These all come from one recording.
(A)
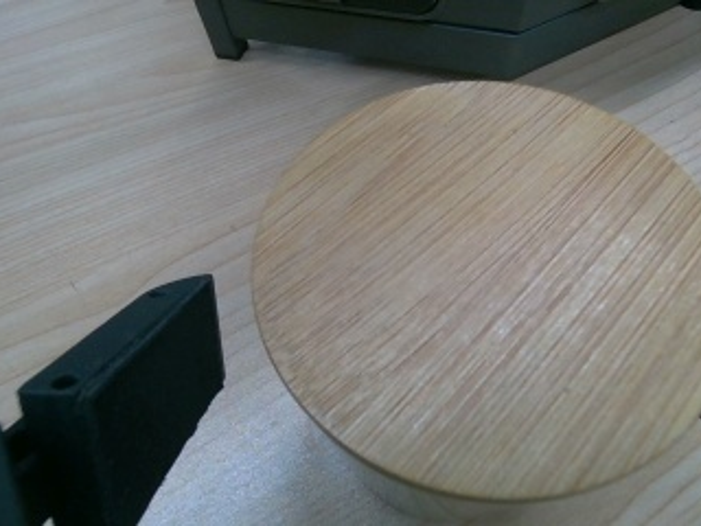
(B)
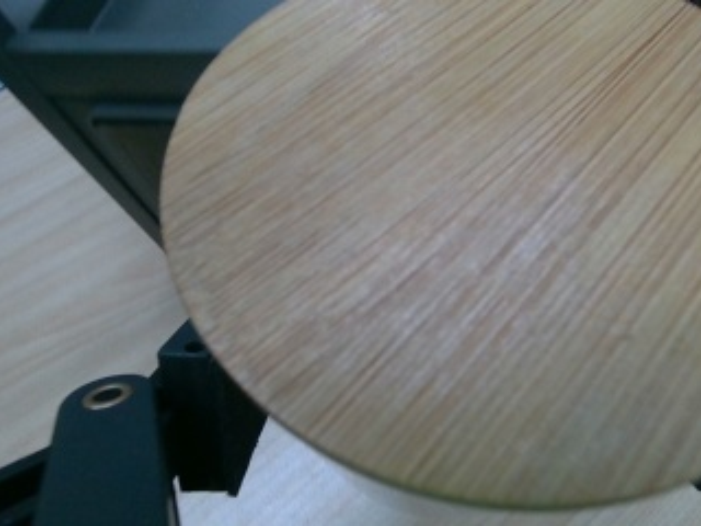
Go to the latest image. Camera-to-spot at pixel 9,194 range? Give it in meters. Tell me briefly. I'd estimate 0.344 meters.
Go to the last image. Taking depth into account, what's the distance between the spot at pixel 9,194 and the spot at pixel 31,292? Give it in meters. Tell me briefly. Best guess: 0.091 meters.
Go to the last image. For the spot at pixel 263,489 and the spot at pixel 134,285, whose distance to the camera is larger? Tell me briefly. The more distant is the spot at pixel 134,285.
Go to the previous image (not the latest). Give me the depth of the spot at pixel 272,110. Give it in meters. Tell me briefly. Depth: 0.207 meters.
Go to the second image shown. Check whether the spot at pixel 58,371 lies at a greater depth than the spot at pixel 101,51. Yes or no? Yes.
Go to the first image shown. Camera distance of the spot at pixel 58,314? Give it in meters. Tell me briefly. Close to 0.167 meters.
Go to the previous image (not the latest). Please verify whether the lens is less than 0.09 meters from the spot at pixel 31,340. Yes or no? No.
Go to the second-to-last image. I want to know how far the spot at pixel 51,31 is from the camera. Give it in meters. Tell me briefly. The depth is 0.261 meters.
